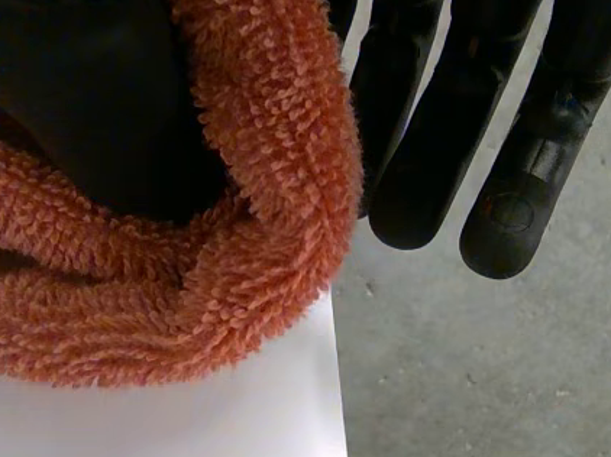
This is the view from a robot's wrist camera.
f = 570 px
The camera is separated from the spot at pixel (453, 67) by 0.14 metres.
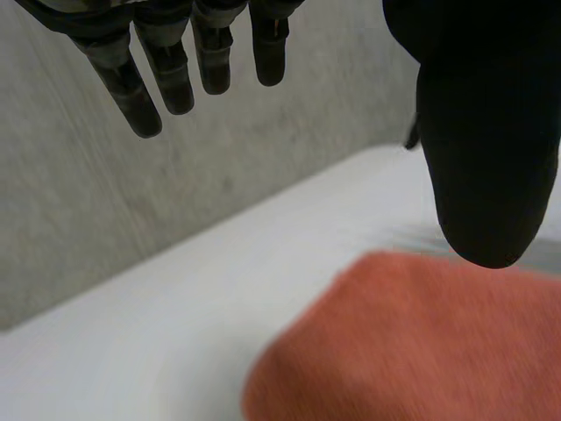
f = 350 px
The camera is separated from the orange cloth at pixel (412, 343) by 0.28 metres.
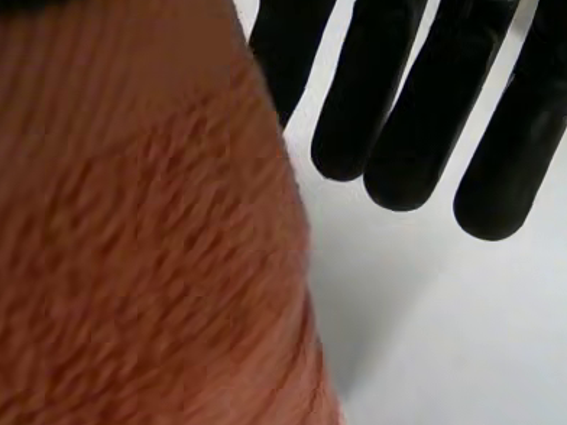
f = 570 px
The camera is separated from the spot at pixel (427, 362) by 0.21 metres.
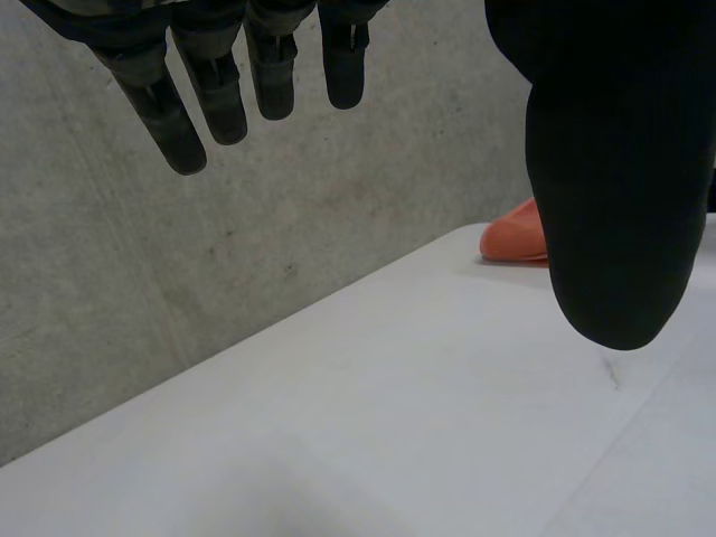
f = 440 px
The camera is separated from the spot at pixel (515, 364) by 0.41 metres.
